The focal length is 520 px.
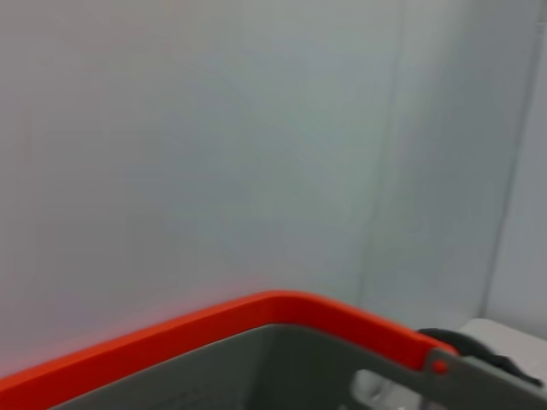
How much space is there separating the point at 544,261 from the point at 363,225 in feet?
1.463

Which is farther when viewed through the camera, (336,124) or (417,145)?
(417,145)

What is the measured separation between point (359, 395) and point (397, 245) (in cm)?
22.1

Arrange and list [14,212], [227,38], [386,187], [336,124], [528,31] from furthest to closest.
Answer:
[528,31]
[386,187]
[336,124]
[227,38]
[14,212]

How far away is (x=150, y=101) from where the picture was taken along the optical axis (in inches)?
11.40

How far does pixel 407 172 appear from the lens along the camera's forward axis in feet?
1.771

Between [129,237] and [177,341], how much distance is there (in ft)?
0.249

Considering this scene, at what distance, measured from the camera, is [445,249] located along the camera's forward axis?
0.675 metres

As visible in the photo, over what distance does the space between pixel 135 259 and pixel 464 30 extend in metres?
0.449

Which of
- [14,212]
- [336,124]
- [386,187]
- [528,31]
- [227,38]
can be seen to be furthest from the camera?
[528,31]

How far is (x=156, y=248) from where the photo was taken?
1.037 ft

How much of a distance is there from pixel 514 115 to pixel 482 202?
0.440 feet

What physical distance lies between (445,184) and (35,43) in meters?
0.500

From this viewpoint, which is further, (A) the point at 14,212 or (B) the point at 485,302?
(B) the point at 485,302

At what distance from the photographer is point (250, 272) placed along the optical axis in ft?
1.268

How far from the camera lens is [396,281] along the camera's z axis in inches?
22.82

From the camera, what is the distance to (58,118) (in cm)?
25.4

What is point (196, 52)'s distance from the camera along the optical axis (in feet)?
1.000

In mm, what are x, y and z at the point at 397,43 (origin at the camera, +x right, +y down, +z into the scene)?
(116, -146, 467)

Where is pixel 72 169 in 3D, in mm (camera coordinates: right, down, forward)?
(-99, -20, 265)

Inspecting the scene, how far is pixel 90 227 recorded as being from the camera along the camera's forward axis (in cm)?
28.0

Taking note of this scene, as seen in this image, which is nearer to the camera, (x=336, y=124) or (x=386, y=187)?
(x=336, y=124)

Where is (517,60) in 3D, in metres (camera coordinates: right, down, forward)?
(0.337, -0.200, 0.710)
